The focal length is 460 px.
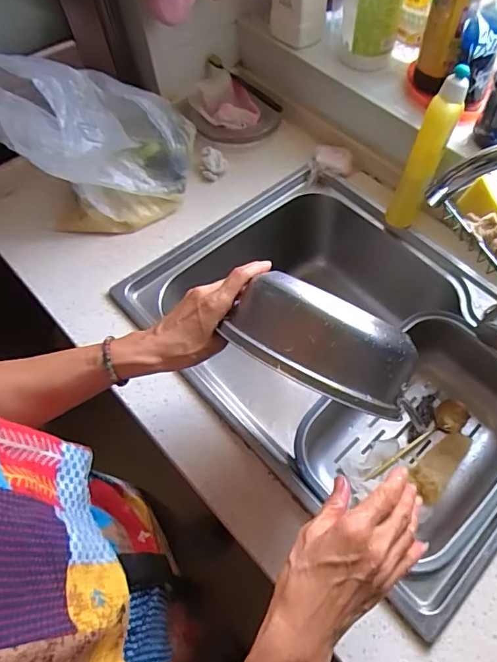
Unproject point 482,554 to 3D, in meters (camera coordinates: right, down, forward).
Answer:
(0.274, 0.259, 0.516)

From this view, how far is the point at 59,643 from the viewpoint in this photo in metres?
0.312

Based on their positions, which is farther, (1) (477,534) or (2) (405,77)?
(2) (405,77)

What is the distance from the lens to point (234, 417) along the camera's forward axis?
625mm

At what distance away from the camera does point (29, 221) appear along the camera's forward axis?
0.864 meters

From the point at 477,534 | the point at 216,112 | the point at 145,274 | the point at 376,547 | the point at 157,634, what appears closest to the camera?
the point at 376,547

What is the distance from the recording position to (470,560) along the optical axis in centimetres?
51.6

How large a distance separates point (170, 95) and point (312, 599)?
0.906m

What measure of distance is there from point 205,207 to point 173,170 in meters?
0.079

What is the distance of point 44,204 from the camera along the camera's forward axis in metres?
0.853

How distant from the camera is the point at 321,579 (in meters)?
0.324

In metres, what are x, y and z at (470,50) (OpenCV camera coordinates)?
(0.332, -0.420, 0.631)

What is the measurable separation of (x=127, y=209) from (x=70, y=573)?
58.0 centimetres

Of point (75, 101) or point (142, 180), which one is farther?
point (142, 180)

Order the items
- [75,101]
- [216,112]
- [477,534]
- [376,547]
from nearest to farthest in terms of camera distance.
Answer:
[376,547] → [477,534] → [75,101] → [216,112]

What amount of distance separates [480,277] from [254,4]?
0.664 m

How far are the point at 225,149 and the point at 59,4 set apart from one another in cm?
41.6

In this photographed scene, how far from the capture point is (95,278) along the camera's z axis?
30.00 inches

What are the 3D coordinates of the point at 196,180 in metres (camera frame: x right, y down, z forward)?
(-0.093, -0.283, 0.873)

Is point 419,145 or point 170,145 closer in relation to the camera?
point 419,145

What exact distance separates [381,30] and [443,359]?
564 mm

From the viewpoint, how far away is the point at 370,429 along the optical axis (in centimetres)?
70.8

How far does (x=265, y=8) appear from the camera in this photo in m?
0.860
